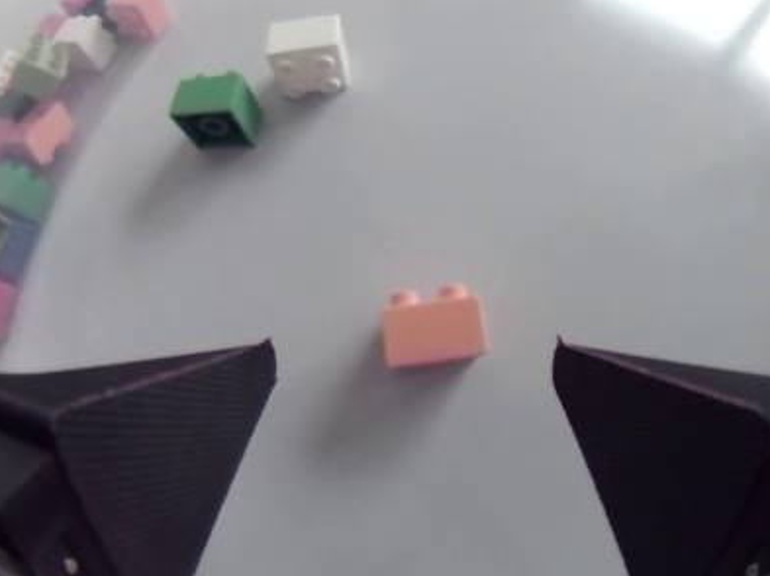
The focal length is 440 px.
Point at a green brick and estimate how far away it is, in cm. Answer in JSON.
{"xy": [216, 112], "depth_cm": 16.3}
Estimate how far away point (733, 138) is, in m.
0.188
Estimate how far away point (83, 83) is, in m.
0.176
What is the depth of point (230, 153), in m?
0.190
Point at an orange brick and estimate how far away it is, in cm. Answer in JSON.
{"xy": [433, 330], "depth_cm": 13.4}
